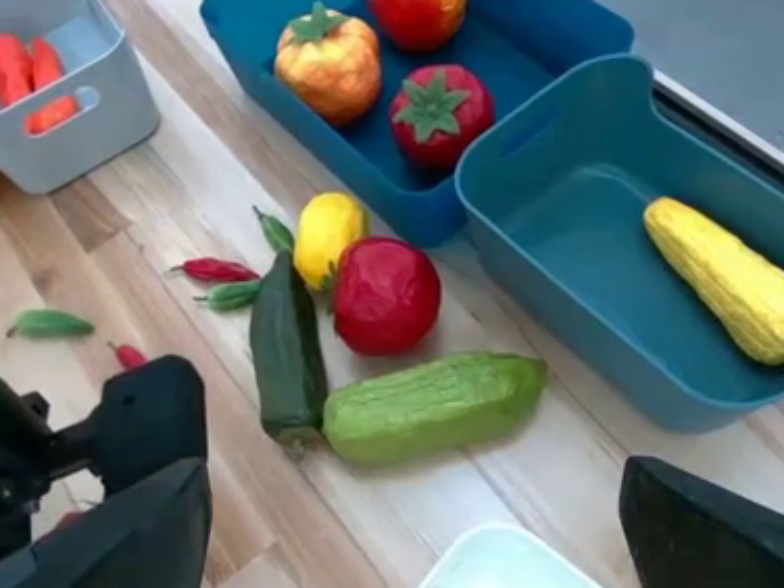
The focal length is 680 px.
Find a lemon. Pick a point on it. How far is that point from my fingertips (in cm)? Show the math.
Where the fingertips would meet: pixel (423, 492), depth ≈ 10.9 cm
Lemon: pixel (330, 232), depth ≈ 41.4 cm
Forward = object depth − fingertip depth = 41.4 − 10.9 = 30.5 cm
Right of the fingertips ≈ -2.7 cm
Down from the fingertips ≈ -10.6 cm
Distance = √(forward² + right² + down²) = √(30.5² + (-2.7)² + (-10.6)²) = 32.4 cm
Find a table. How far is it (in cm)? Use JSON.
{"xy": [201, 194], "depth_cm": 50.4}
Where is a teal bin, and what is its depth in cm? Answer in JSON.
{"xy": [724, 353], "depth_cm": 38.4}
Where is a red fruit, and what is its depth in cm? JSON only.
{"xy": [388, 295], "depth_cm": 37.4}
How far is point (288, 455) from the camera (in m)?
0.405
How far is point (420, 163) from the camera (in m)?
0.438
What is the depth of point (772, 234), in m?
0.381
